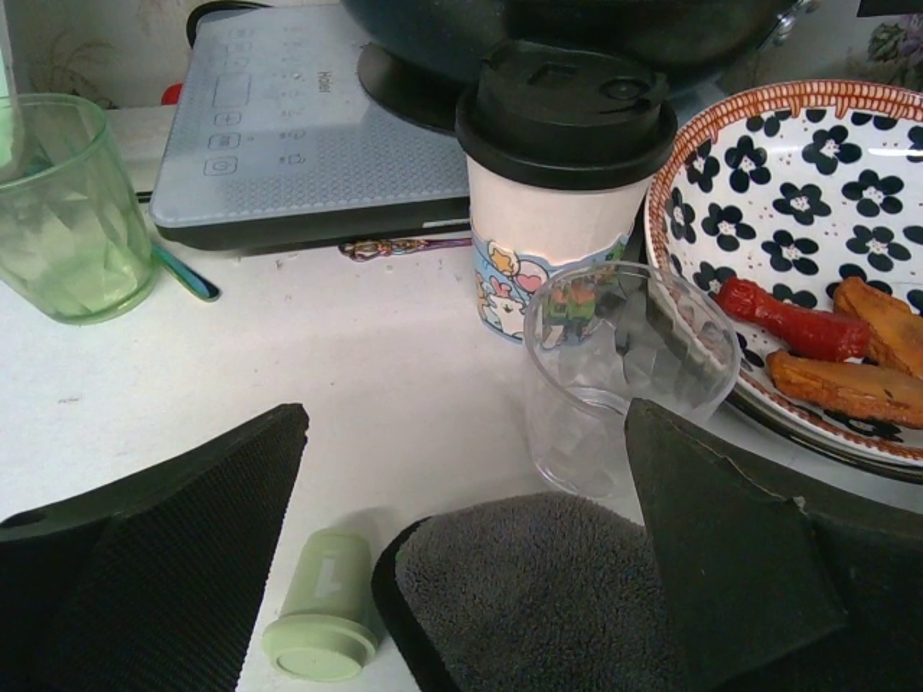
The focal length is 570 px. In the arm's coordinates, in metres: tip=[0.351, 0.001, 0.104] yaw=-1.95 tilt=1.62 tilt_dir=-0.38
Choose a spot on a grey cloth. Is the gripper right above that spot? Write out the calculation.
Grey cloth: at (534, 591)
Where the gripper would land: (450, 520)
Offset right in the image ≈ 0.026 m
Offset up in the image ≈ -0.030 m
Image right, in the arm's axes = (cos(yaw), sin(yaw)) = (cos(-1.95), sin(-1.95)) = (-0.370, -0.929)
Image up, in the arm's axes = (-sin(yaw), cos(yaw)) = (0.929, -0.370)
Move = offset right · image right + offset up · image up = 0.026 · (-0.370, -0.929) + (-0.030) · (0.929, -0.370) = (-0.037, -0.013) m
New position = tip + move = (0.351, 0.001) + (-0.037, -0.013) = (0.314, -0.012) m
Length of the move = √((-0.037)² + (-0.013)²) = 0.039 m
Lined up (within 0.02 m)? 0.039 ≥ 0.02, so no
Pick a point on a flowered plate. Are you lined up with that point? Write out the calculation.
Flowered plate: at (789, 191)
Where the gripper would land: (450, 520)
Offset right in the image ≈ 0.175 m
Offset up in the image ≈ 0.174 m
Image right, in the arm's axes = (cos(yaw), sin(yaw)) = (cos(-1.95), sin(-1.95)) = (-0.370, -0.929)
Image up, in the arm's axes = (-sin(yaw), cos(yaw)) = (0.929, -0.370)
Move = offset right · image right + offset up · image up = 0.175 · (-0.370, -0.929) + 0.174 · (0.929, -0.370) = (0.097, -0.227) m
New position = tip + move = (0.351, 0.001) + (0.097, -0.227) = (0.448, -0.226) m
Length of the move = √(0.097² + (-0.227)²) = 0.247 m
Lined up (within 0.02 m)? 0.247 ≥ 0.02, so no
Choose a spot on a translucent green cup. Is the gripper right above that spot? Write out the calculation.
Translucent green cup: at (75, 244)
Where the gripper would land: (450, 520)
Offset right in the image ≈ -0.173 m
Offset up in the image ≈ 0.120 m
Image right, in the arm's axes = (cos(yaw), sin(yaw)) = (cos(-1.95), sin(-1.95)) = (-0.370, -0.929)
Image up, in the arm's axes = (-sin(yaw), cos(yaw)) = (0.929, -0.370)
Move = offset right · image right + offset up · image up = -0.173 · (-0.370, -0.929) + 0.120 · (0.929, -0.370) = (0.175, 0.116) m
New position = tip + move = (0.351, 0.001) + (0.175, 0.116) = (0.526, 0.117) m
Length of the move = √(0.175² + 0.116²) = 0.210 m
Lined up (within 0.02 m)? 0.210 ≥ 0.02, so no
